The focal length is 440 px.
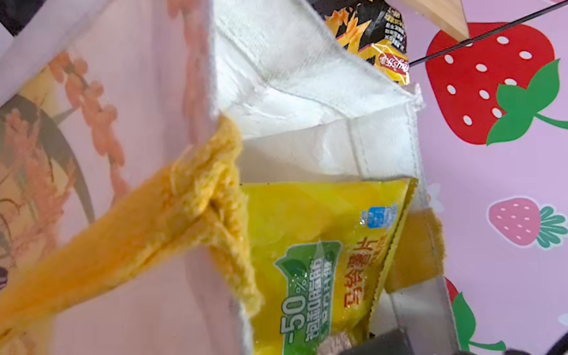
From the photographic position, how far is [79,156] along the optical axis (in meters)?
0.13

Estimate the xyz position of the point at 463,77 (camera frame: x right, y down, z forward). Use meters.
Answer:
(0.269, -0.144, 0.688)

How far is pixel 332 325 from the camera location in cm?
23.1

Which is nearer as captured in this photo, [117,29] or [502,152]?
[117,29]

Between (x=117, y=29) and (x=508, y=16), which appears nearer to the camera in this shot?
(x=117, y=29)

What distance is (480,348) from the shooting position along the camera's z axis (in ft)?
2.36

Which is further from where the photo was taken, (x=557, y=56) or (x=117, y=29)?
(x=557, y=56)

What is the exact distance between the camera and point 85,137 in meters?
0.13

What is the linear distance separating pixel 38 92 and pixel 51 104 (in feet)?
0.04

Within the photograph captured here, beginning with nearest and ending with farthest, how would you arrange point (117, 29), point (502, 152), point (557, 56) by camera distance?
1. point (117, 29)
2. point (557, 56)
3. point (502, 152)

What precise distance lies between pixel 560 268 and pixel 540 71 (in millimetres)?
253

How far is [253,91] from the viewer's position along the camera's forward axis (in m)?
0.17

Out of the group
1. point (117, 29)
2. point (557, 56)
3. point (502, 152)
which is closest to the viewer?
point (117, 29)

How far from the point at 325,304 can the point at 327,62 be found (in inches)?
4.41

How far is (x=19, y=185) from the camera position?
0.548 feet

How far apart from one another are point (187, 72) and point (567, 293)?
2.297ft

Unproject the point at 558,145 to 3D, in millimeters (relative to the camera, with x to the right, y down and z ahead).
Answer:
(367, -42, 626)

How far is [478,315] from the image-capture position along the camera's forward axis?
713 millimetres

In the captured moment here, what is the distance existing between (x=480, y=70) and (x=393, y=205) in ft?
1.72

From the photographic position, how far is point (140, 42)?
0.11 meters

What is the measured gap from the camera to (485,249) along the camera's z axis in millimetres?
695

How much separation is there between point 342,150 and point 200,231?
0.477 ft

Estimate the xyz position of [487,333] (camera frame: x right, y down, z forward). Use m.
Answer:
(0.303, 0.218, 0.707)
